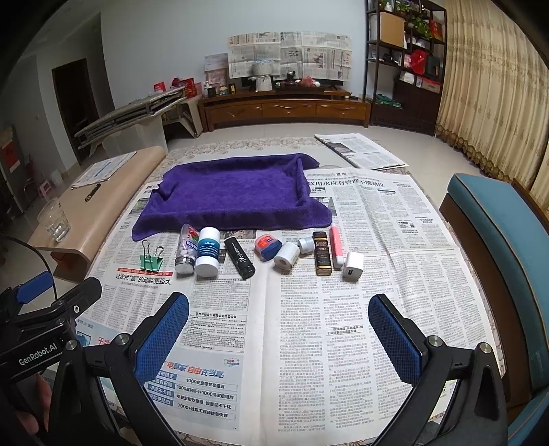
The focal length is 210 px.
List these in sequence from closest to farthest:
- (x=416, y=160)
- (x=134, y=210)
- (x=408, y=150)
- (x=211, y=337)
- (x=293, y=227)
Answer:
(x=211, y=337) < (x=293, y=227) < (x=134, y=210) < (x=416, y=160) < (x=408, y=150)

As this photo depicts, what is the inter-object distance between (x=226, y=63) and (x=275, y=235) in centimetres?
250.9

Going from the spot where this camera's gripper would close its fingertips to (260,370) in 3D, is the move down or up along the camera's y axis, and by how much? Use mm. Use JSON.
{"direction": "down", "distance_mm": 122}

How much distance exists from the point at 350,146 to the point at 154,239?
605 mm

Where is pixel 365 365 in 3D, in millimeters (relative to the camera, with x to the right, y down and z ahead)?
(104, 158, 203)

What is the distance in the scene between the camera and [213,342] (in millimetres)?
235

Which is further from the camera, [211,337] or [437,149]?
[437,149]

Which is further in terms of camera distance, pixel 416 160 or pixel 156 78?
pixel 156 78

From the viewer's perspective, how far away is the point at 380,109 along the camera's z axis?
1873 millimetres

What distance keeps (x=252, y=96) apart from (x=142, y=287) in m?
2.171

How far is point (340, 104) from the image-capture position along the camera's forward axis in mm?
1836

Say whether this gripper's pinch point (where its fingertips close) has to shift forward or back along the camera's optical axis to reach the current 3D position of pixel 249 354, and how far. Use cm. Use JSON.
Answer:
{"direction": "forward", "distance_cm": 9.5}

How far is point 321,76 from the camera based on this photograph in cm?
172.0

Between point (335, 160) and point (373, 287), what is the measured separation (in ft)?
1.273

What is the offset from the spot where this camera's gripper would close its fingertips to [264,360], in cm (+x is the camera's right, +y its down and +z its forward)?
(-1.8, 11.3, 8.9)

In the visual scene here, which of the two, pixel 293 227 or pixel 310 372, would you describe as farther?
pixel 293 227

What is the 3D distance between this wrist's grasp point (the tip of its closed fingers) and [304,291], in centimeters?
16.4

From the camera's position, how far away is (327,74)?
5.577ft

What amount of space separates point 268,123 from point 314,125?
1.599 feet

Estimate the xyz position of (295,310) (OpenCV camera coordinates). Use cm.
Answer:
(2.3, 10.0, 26.4)

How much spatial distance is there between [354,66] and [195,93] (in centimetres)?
184.8

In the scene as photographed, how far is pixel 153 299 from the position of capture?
0.274m

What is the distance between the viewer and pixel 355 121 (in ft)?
6.530

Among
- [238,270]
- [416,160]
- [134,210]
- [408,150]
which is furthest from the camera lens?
[408,150]

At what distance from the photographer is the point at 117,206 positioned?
425 mm

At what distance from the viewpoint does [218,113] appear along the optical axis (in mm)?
1906

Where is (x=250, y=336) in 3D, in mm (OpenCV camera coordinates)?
(-35, 127, 240)
